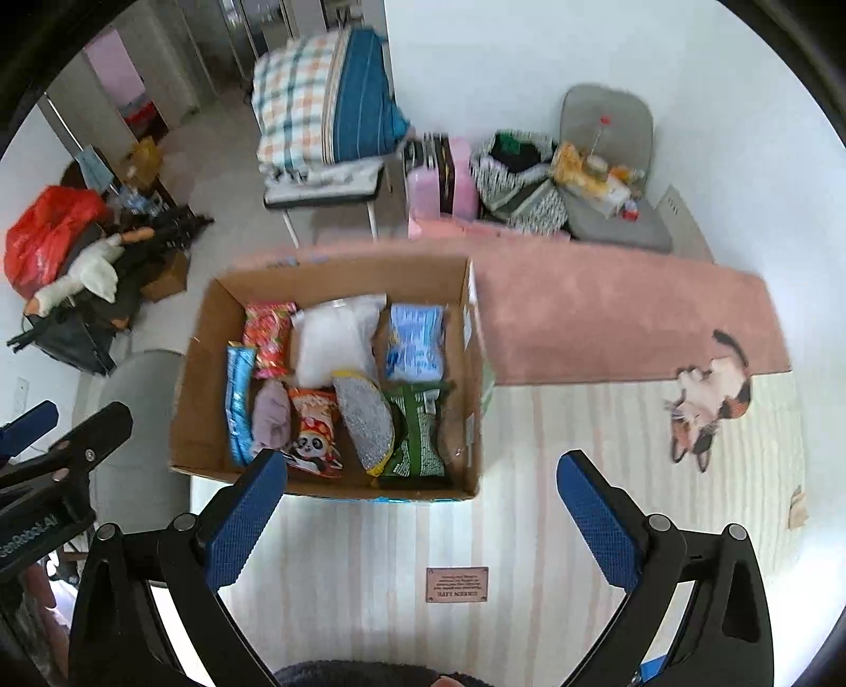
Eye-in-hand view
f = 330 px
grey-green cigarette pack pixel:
Grey-green cigarette pack not visible.
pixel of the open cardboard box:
(201, 418)
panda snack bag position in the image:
(315, 434)
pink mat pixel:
(608, 312)
